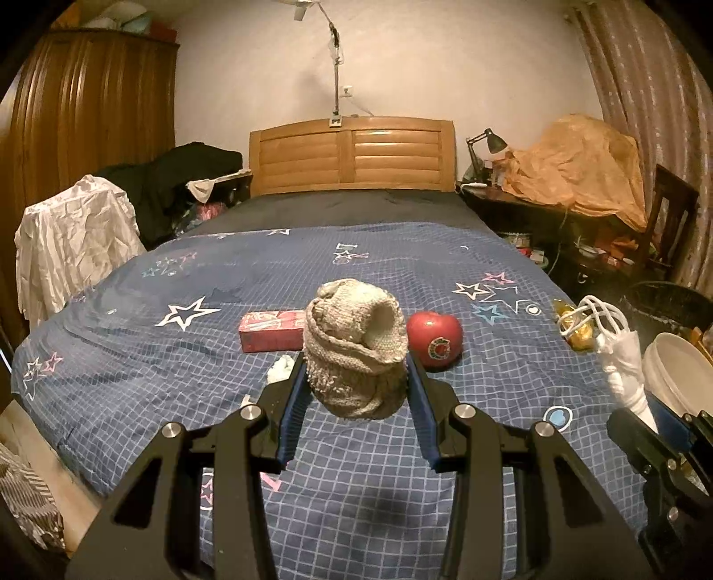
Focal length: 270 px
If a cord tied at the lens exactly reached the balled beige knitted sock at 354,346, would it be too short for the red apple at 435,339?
yes

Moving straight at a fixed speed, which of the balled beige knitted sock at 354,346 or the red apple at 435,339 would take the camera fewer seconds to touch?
the balled beige knitted sock

